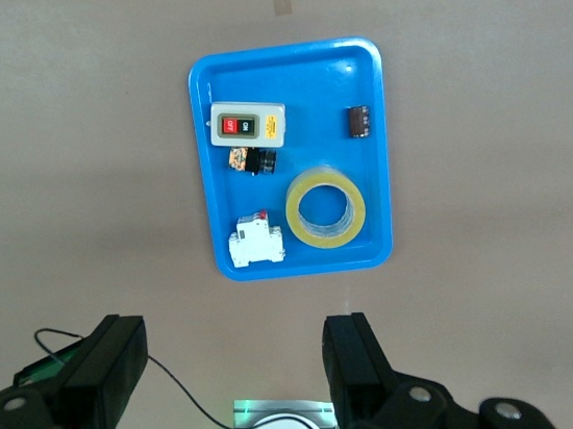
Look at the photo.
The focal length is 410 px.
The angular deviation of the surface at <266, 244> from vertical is 88 deg.
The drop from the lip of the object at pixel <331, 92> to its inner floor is 31 millimeters.
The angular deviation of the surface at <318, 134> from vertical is 89 deg.
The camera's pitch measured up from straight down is 18 deg.
